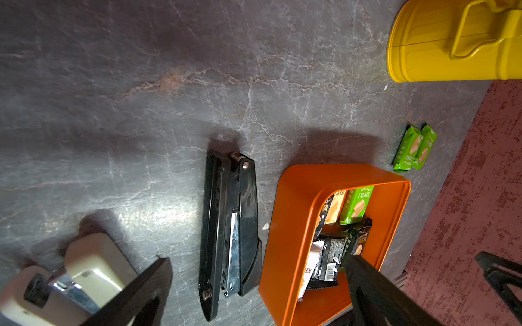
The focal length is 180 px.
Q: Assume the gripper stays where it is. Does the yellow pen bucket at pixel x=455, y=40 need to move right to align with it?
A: No
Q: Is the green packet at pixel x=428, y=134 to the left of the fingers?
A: No
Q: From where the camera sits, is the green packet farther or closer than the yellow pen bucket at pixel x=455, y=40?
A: farther
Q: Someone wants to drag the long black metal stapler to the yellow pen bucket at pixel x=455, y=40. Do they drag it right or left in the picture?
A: right
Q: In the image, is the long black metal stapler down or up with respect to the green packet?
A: down
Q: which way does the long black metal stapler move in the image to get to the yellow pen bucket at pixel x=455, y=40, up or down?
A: up
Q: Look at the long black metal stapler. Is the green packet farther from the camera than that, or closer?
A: farther
